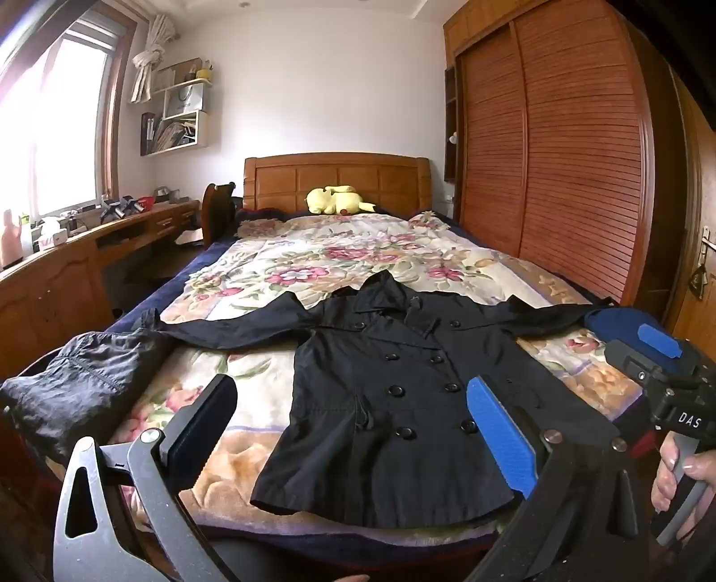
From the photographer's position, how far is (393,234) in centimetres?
145.5

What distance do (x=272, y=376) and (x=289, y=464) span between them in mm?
196

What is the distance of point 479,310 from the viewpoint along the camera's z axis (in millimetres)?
599

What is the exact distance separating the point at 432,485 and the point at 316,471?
4.80 inches

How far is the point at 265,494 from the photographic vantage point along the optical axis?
0.194m

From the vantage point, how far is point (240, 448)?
0.274 m

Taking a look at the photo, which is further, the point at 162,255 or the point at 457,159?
the point at 457,159

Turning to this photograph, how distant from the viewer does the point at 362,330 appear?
1.772ft

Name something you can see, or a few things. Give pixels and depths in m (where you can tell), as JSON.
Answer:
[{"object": "black double-breasted coat", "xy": [394, 394], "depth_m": 0.376}, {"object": "yellow plush toy", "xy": [337, 199], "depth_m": 1.707}, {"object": "desk", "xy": [89, 251]}, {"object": "flowered bed cover", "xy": [313, 255], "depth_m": 1.097}, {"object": "wardrobe", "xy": [560, 157], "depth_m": 0.739}, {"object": "crumpled dark garment", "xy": [84, 385]}]

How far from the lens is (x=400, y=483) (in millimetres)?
235

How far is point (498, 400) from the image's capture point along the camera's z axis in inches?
3.28

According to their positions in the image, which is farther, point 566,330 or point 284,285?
point 284,285

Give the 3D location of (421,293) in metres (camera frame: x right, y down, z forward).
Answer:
(0.185, -0.015, 0.694)

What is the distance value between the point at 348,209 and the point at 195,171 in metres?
1.241

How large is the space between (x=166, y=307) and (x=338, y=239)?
0.925 metres

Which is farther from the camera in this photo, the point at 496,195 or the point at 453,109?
the point at 453,109

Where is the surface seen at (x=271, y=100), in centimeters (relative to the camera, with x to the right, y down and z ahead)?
(-57.6, -146.0, 156.9)

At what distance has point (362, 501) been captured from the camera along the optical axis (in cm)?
21.2
